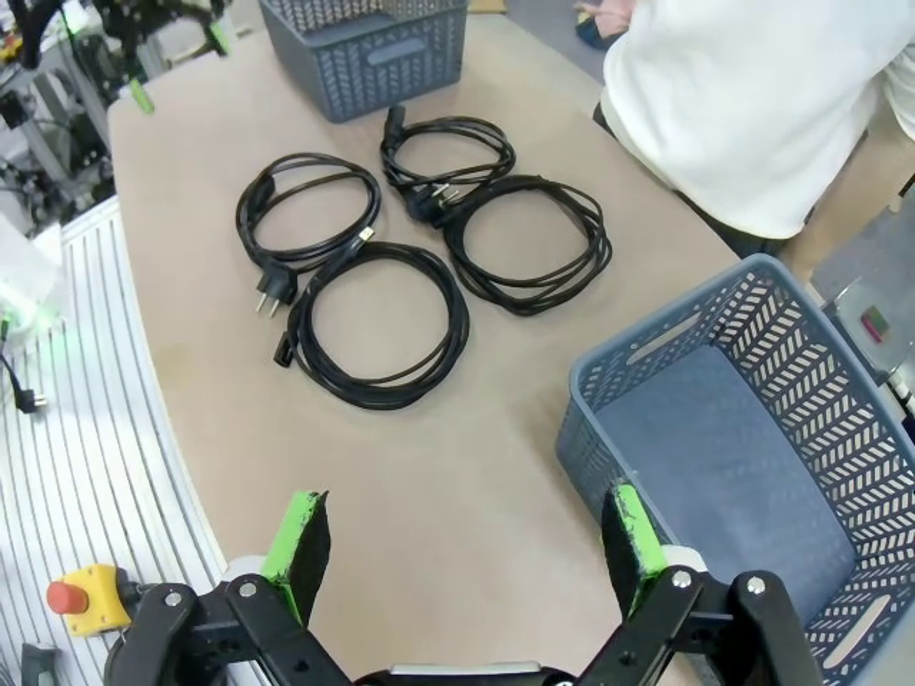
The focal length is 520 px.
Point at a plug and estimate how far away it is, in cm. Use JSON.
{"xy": [278, 286], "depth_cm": 46.0}
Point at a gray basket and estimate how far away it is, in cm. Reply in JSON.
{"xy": [363, 56], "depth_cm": 54.3}
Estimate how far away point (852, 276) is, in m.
1.60
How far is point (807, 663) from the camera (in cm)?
6.2
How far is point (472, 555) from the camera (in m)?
0.38
